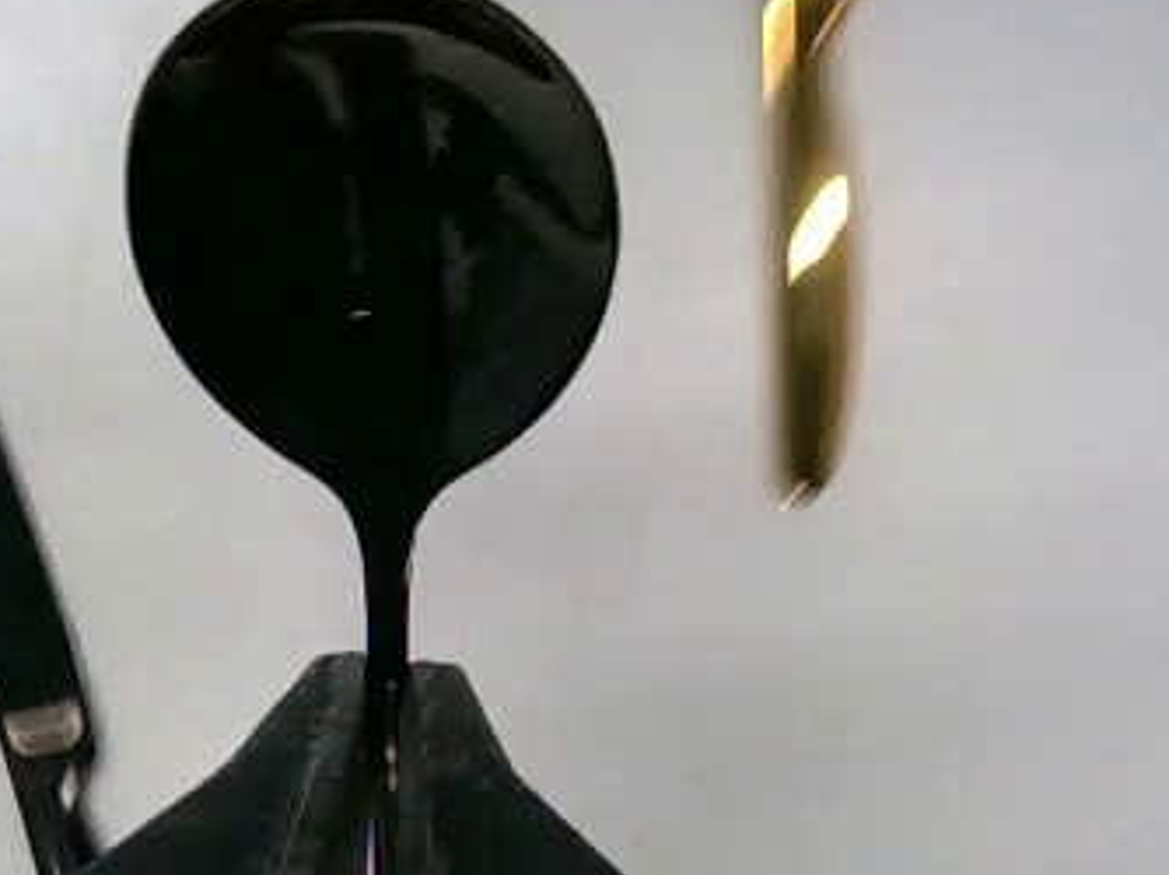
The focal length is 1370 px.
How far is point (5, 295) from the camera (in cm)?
28.3
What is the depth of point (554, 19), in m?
0.287
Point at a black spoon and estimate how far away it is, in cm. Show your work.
Location: (372, 197)
Edge pixels: (217, 402), (615, 187)
Span in the image = sqrt((615 - 217)^2 + (402 - 187)^2) = 452 px
Actual span ≈ 3.7 cm
Depth = focal length * actual span / span in the image = 1370 * 3.7 / 452 = 11.2 cm
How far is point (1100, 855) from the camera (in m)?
0.321
